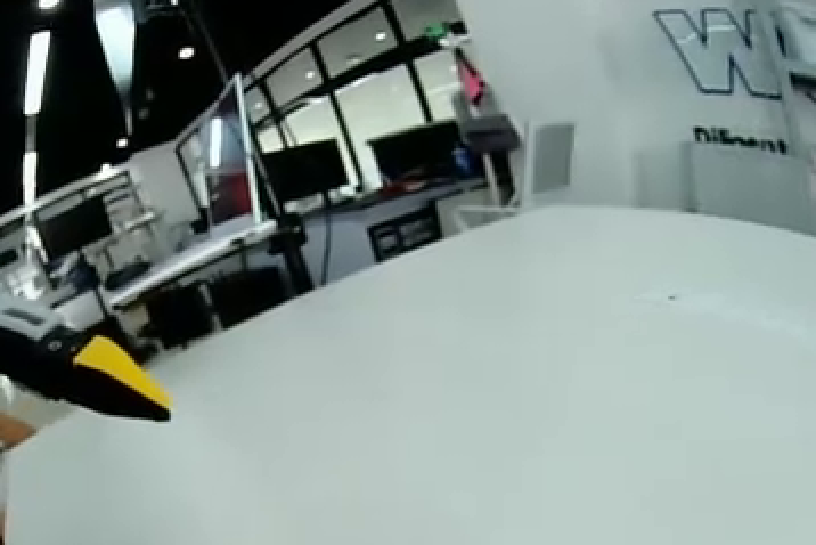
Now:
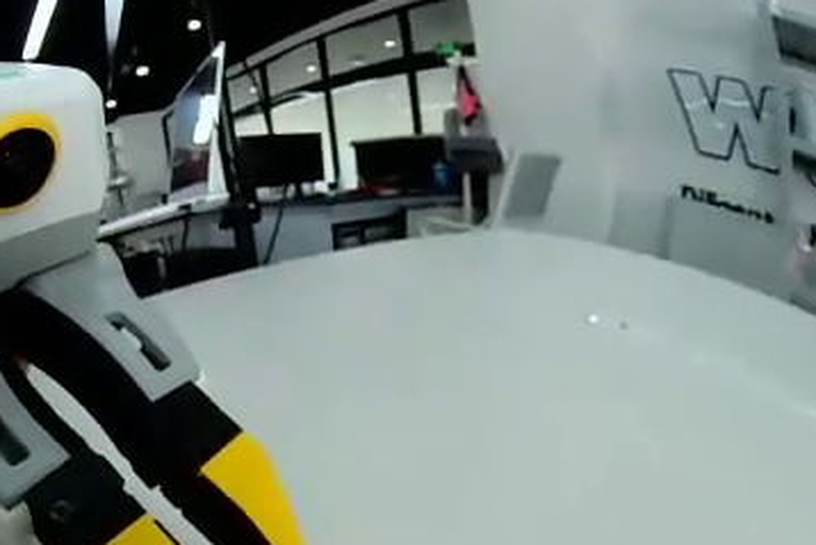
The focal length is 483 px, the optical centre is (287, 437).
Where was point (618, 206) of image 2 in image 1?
[639, 162]
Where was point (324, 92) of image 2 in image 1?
[328, 95]
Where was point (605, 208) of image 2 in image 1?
[626, 166]
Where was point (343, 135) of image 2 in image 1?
[357, 136]
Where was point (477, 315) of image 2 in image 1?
[537, 309]
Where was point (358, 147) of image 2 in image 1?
[375, 144]
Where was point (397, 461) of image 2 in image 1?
[502, 466]
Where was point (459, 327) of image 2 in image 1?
[523, 324]
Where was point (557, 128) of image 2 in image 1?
[563, 93]
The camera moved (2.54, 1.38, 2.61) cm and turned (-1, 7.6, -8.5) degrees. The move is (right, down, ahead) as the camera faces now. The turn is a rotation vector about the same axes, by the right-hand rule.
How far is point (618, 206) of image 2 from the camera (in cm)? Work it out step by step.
In image 1: (639, 162)
Lens distortion: too large to triangulate
Depth by eye ≈ 159.7 cm
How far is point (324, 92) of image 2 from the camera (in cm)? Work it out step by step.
In image 1: (328, 95)
Lens distortion: too large to triangulate
Depth by eye ≈ 332.5 cm
